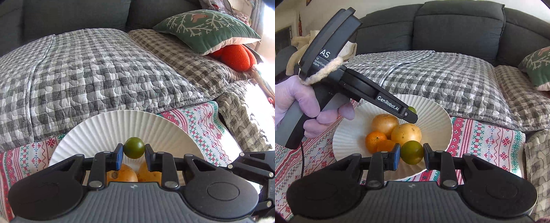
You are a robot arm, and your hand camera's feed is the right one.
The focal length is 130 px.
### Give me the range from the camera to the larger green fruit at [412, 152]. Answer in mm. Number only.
136

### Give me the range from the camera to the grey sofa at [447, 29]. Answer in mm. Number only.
624

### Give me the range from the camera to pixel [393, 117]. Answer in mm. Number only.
230

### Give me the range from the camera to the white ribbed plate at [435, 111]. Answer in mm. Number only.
244

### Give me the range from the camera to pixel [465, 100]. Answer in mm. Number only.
261

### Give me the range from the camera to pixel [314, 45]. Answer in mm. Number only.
84

